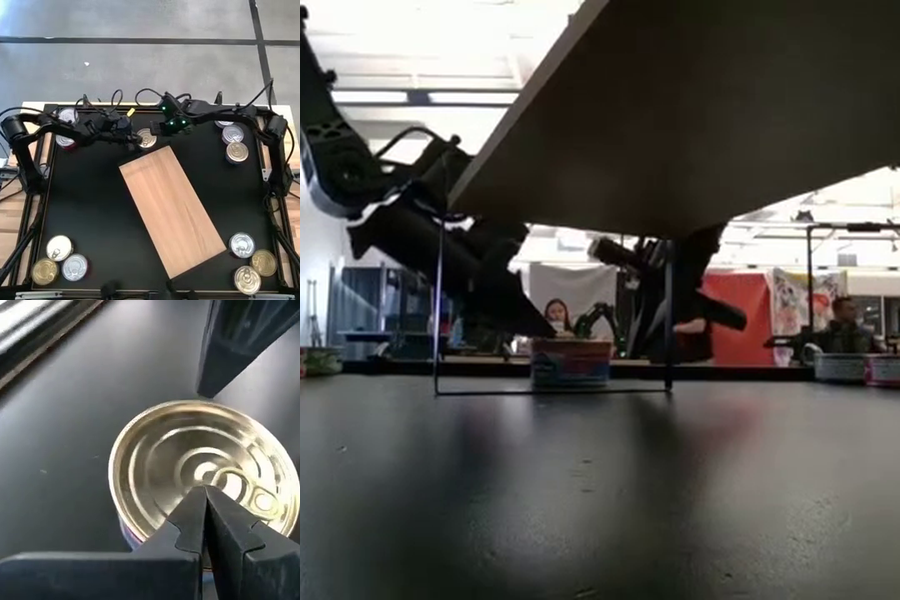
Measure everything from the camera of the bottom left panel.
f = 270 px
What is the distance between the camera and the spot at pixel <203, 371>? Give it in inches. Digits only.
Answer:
6.1
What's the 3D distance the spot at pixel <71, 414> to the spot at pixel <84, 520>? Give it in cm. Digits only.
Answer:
7.8
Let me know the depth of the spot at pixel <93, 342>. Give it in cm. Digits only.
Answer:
24.2
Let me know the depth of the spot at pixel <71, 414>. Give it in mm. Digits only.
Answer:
191
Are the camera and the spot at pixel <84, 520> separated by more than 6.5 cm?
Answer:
yes
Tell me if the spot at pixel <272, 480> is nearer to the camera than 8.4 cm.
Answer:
no
